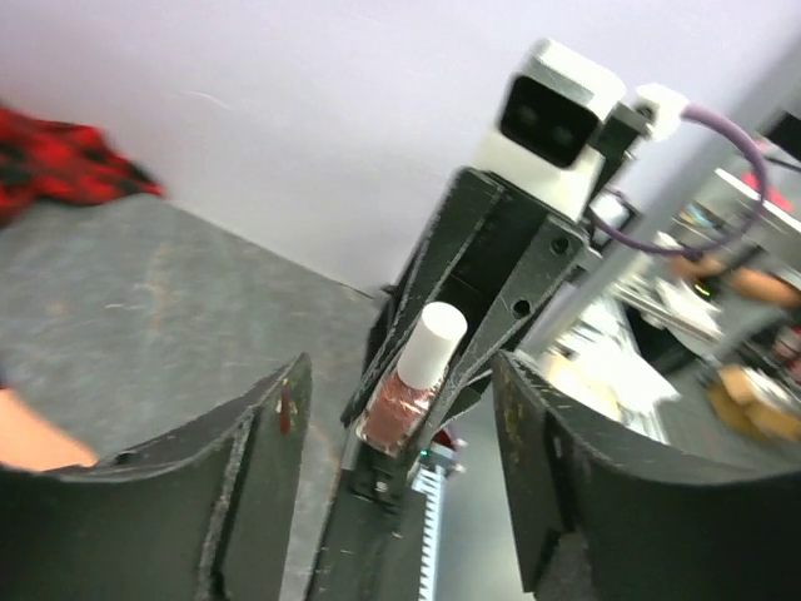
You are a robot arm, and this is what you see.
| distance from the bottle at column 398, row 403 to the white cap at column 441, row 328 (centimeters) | 3.6 |
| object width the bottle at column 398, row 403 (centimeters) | 1.8 |
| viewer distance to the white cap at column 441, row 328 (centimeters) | 15.6 |
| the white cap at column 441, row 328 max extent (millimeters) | 32 |
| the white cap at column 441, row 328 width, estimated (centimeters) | 1.5 |
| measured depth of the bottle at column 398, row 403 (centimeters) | 17.5 |
